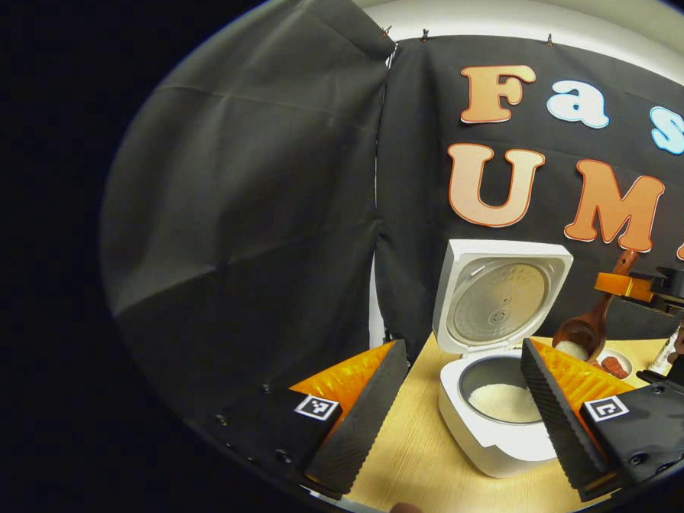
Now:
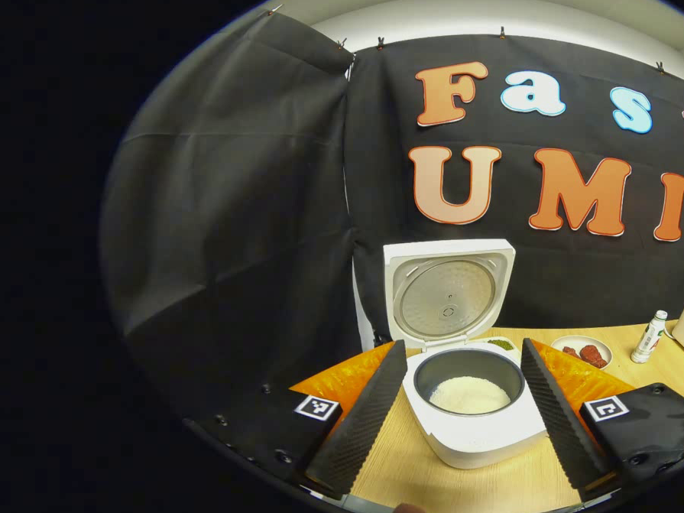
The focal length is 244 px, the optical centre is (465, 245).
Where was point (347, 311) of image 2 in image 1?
[360, 307]
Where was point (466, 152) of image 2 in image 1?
[509, 154]
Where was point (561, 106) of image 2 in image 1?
[605, 120]
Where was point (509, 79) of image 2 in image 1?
[556, 86]
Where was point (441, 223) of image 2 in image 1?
[474, 224]
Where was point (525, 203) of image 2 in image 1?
[562, 212]
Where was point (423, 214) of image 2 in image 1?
[457, 213]
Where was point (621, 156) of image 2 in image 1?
[656, 174]
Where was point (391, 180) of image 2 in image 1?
[424, 174]
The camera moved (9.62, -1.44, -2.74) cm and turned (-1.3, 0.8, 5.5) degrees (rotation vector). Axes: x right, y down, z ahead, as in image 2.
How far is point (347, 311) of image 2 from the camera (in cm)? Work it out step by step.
Match in image 1: (360, 307)
Lens distortion: too large to triangulate
Estimated depth ≈ 88.4 cm
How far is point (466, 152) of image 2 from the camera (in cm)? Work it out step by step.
Match in image 1: (509, 154)
Lens distortion: too large to triangulate
Estimated depth ≈ 75.3 cm
